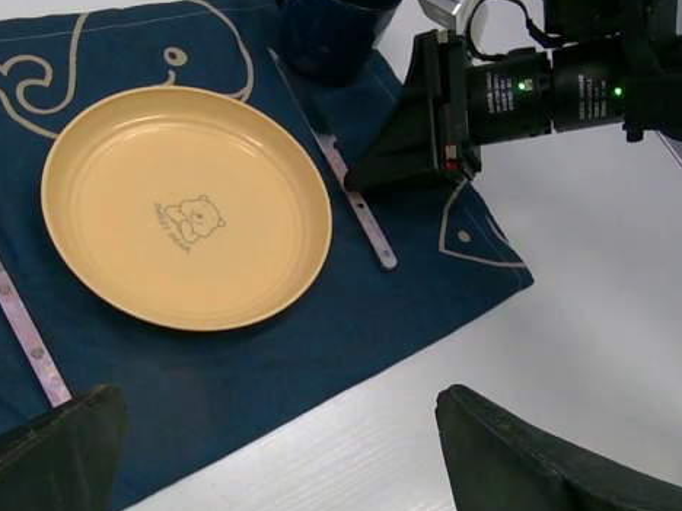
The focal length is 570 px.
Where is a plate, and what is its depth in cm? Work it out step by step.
Position in the image: (187, 207)
Opposite edges: (47, 162), (325, 255)
Size in pixels = sqrt((325 - 47)^2 + (255 - 162)^2) = 293 px
Actual size: about 19.5 cm
Depth = focal length * actual size / size in pixels = 570 * 19.5 / 293 = 37.9 cm
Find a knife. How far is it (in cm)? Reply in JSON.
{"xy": [316, 120], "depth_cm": 49.0}
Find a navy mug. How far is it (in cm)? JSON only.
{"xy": [335, 13], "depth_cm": 44.3}
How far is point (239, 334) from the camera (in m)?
0.390
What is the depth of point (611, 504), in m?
0.067
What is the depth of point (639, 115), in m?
0.342
